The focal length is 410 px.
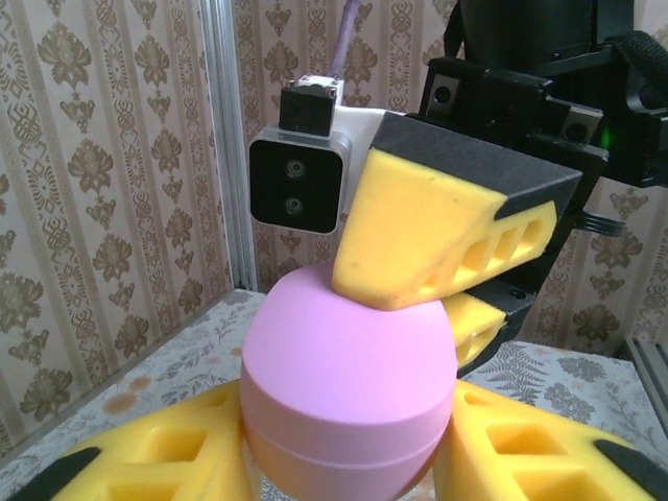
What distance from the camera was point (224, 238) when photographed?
2.786 feet

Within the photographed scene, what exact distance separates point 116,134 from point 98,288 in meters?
0.22

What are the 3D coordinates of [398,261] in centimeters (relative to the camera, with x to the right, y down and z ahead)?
(1.2, 0.2, 8.3)

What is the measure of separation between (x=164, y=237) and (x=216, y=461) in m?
0.69

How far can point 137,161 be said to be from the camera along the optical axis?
61.7 centimetres

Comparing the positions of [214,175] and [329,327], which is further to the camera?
[214,175]

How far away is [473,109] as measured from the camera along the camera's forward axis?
0.450ft

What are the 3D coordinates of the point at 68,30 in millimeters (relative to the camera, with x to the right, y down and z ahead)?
(-332, -272, 497)

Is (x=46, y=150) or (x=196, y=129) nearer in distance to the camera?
(x=46, y=150)

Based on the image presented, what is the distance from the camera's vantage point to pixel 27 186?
1.564 feet

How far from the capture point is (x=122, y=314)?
0.63 metres

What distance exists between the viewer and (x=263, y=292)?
0.83 metres

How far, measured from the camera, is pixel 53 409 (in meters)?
0.54

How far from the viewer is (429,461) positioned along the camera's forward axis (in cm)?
6.8

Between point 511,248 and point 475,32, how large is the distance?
0.14m

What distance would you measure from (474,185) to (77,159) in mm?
590

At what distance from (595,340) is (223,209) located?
72.3 centimetres

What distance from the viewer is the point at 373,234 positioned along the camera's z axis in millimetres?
86

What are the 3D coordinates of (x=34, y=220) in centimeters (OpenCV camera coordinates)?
(-36.8, -3.7, 48.9)

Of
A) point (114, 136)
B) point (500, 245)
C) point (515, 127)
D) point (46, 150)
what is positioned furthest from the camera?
point (114, 136)

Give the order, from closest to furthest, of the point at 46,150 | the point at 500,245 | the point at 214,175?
1. the point at 500,245
2. the point at 46,150
3. the point at 214,175

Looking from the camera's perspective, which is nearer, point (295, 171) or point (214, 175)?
point (295, 171)

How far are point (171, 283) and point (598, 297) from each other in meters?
0.72
